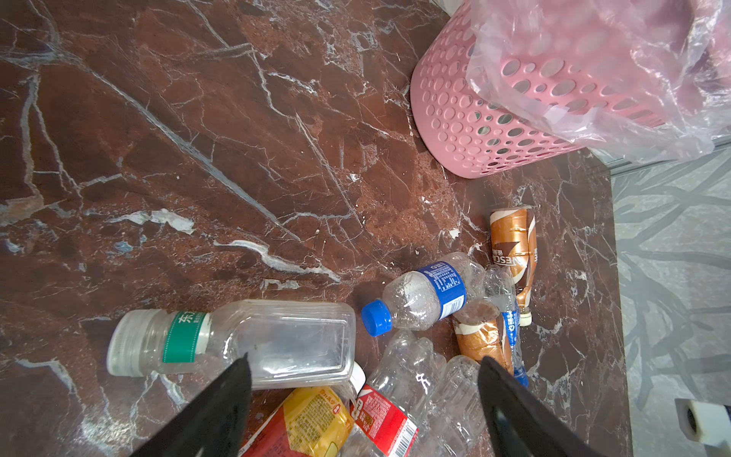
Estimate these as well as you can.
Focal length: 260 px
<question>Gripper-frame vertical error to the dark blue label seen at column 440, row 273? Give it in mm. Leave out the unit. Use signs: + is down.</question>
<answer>81</answer>
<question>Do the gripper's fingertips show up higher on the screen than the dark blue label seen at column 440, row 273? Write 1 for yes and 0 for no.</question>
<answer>0</answer>
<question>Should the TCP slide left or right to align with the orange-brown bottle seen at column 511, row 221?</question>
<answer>right</answer>
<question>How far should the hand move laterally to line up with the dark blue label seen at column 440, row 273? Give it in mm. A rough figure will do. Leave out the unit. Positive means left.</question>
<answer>-87</answer>
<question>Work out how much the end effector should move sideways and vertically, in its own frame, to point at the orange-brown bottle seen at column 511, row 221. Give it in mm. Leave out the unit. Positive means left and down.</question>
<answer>(-215, 69)</answer>
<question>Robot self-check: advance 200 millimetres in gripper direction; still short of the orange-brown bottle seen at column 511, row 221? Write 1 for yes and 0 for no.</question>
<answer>1</answer>
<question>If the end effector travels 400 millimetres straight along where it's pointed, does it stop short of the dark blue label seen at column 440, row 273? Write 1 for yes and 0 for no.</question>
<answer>0</answer>
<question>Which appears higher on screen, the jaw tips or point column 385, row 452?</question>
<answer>the jaw tips</answer>
